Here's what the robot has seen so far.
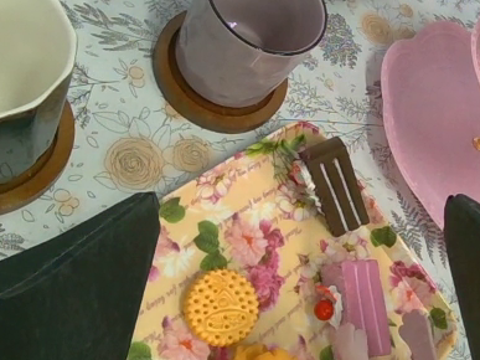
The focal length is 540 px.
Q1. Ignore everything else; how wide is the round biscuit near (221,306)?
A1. 49 mm

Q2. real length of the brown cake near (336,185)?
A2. 72 mm

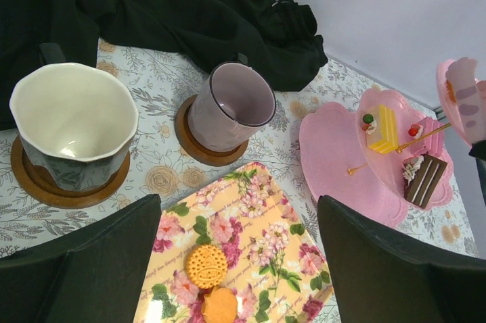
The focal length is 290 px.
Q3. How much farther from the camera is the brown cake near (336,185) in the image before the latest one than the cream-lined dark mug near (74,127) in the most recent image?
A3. 103 mm

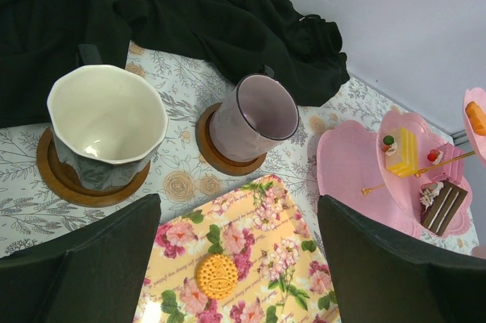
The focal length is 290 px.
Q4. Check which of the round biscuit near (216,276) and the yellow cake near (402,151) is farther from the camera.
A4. the yellow cake

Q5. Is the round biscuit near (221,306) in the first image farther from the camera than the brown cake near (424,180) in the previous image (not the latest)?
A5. no

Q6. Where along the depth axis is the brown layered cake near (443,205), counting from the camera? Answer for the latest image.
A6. 385 mm

